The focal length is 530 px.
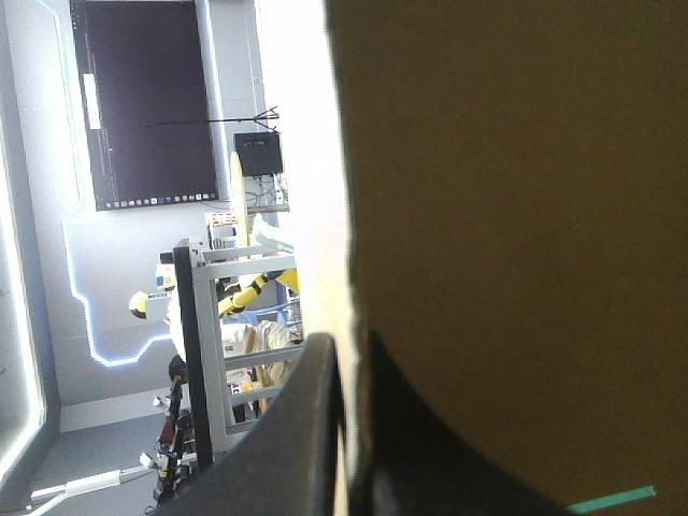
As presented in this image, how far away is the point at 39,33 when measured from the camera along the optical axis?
2.10 m

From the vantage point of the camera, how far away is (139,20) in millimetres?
2288

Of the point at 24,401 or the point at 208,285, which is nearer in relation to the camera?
the point at 208,285

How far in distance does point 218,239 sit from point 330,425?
1827mm

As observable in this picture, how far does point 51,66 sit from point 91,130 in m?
0.28

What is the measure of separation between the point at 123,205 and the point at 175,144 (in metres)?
0.35

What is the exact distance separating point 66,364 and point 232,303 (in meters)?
1.28

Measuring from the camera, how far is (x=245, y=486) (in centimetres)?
6.4

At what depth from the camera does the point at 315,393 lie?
88 millimetres

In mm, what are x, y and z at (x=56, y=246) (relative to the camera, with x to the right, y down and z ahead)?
(-1168, 63, 2214)

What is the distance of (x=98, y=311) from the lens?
2296 mm

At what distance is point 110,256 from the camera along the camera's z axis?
2.28m

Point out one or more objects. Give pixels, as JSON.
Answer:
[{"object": "board", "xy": [516, 215]}]

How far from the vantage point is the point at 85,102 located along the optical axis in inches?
86.59

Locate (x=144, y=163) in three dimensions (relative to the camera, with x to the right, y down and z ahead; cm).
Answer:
(-83.7, -29.1, 229.4)

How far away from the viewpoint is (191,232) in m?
2.39
